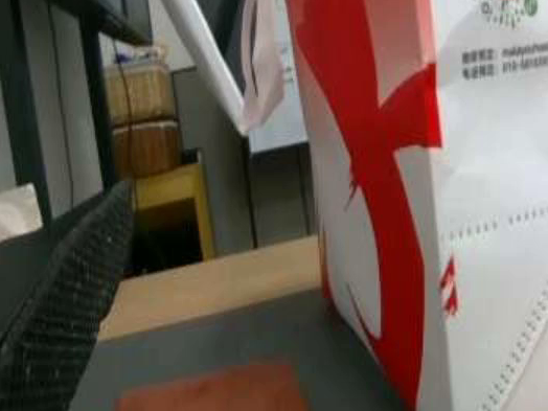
Question: Need to know if the spot at (123, 107) is further from the camera than the spot at (221, 227). Reply YES or NO.
Answer: NO

Question: Could you tell me how far apart the spot at (357, 97) and the spot at (428, 186) really are? Use meters. Just the number.
Answer: 0.080

Question: Camera-to-spot at (162, 112) range? Use meters. Just the number.
Answer: 2.369

